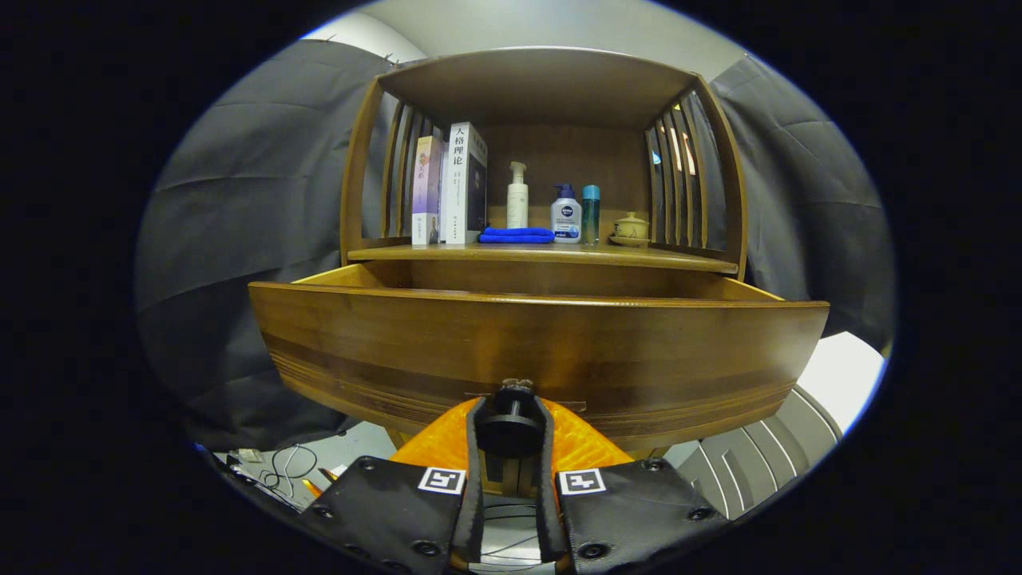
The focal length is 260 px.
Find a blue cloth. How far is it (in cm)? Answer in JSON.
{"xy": [523, 234], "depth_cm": 46.1}
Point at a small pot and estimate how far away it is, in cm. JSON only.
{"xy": [629, 226], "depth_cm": 48.2}
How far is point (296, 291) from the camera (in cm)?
14.8
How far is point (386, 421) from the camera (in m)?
0.171
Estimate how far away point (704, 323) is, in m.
0.121
